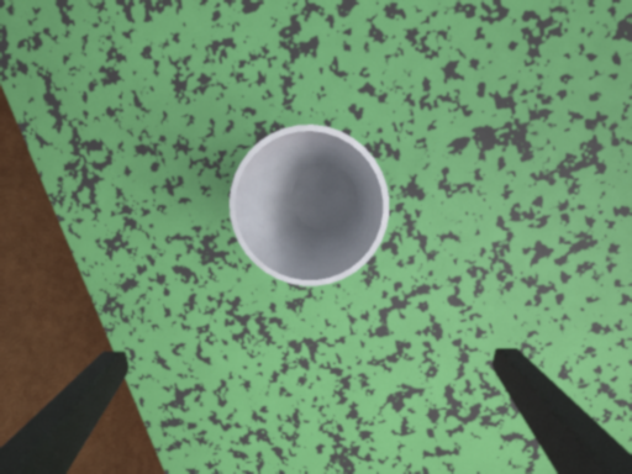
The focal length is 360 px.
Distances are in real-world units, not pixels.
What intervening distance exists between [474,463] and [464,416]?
0.153 ft

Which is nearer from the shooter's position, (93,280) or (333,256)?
(333,256)

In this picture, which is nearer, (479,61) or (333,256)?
(333,256)

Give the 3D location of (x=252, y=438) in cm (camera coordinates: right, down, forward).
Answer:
(-6.0, 19.1, 33.7)

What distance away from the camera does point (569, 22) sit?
254mm

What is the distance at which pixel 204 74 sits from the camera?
0.29m

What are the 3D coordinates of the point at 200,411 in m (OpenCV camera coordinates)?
(-0.110, 0.166, 0.338)

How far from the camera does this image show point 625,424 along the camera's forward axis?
0.30 m

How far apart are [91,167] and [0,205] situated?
0.39 metres

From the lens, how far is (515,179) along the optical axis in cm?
27.5

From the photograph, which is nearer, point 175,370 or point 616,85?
point 616,85

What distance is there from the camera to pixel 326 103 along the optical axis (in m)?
0.28

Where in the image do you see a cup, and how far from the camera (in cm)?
(309, 205), 29.1 cm

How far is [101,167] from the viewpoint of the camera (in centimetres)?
31.0

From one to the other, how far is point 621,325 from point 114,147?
17.45 inches

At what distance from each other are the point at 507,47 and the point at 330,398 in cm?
31.8

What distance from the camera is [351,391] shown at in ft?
1.04

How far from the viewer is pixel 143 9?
0.934 feet
